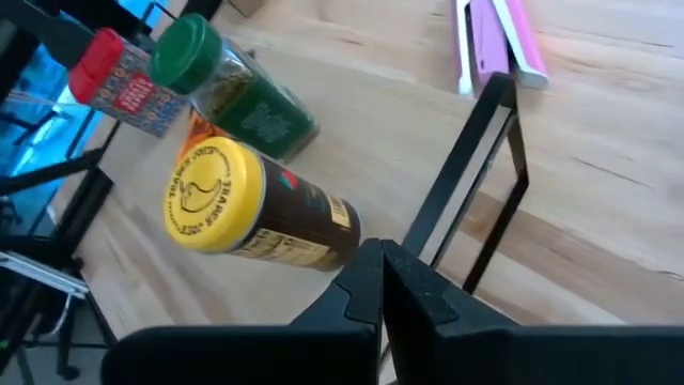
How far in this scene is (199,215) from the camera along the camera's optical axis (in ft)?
0.45

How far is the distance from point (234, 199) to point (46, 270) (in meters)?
0.68

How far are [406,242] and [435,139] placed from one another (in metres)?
0.08

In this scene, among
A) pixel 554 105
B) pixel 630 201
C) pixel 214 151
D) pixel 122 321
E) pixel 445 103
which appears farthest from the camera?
pixel 122 321

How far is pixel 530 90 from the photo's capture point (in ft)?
1.13

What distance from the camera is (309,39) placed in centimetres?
51.5

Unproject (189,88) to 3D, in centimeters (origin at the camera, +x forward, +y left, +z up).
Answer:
(18.6, 8.5, 5.8)

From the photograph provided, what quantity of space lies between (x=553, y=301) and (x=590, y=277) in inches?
1.37

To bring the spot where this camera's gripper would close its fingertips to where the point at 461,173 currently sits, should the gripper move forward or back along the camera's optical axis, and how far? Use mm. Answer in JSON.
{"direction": "forward", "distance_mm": 64}

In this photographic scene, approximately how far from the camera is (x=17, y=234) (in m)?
0.62

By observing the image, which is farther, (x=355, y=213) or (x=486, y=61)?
(x=486, y=61)

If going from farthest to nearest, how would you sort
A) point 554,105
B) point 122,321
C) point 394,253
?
point 122,321 → point 554,105 → point 394,253

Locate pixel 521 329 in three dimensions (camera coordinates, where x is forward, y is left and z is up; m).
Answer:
(0.035, -0.018, -0.014)

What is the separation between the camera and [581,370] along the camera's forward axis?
0.04 meters

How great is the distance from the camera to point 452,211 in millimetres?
181

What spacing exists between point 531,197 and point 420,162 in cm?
16.0

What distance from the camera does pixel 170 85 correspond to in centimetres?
18.2

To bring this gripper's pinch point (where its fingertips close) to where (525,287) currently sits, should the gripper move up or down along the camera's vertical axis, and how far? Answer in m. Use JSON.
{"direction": "down", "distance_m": 0.062}

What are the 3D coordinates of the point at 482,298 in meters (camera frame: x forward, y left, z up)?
(0.313, -0.122, -0.095)

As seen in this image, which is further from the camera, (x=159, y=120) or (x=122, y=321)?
(x=122, y=321)

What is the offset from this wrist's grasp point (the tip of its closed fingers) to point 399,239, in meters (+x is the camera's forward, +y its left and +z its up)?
(0.102, -0.021, -0.008)

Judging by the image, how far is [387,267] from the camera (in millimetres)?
85

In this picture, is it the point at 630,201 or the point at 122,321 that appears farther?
the point at 122,321

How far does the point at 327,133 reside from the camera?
25.8cm

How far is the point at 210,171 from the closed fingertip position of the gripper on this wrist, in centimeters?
7.9

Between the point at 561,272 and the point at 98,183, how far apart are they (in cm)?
76.8

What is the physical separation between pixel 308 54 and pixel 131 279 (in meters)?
0.45
